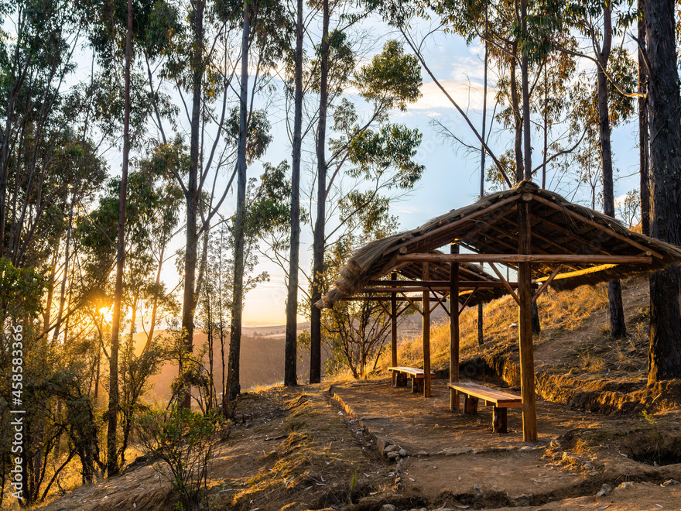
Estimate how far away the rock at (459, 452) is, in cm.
530.7
